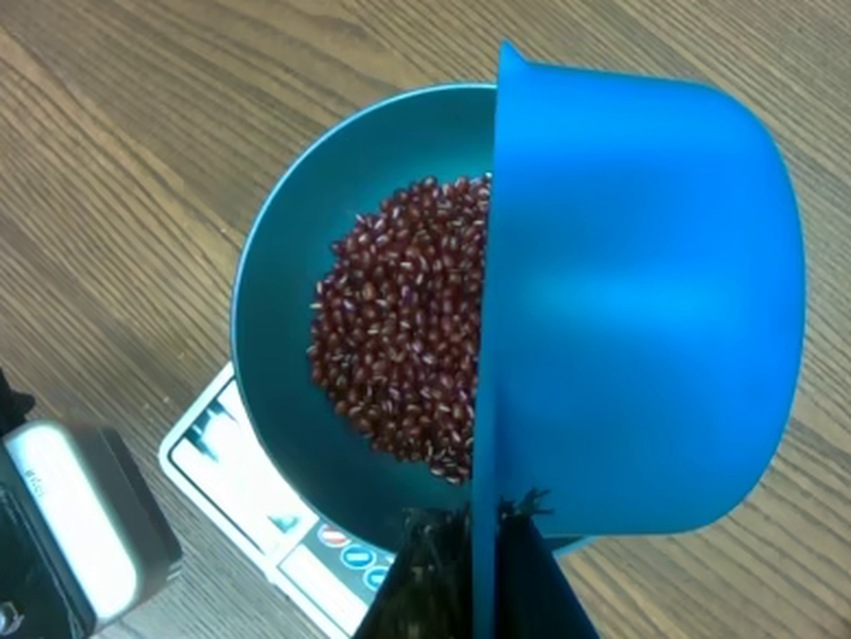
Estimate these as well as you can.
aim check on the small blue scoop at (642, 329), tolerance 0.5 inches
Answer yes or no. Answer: no
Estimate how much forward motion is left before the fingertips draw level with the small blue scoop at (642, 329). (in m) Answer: Something like 0.015 meters.
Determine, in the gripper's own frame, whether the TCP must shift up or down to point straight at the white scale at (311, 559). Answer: Shift down.
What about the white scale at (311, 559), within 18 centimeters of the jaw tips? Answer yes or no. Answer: no
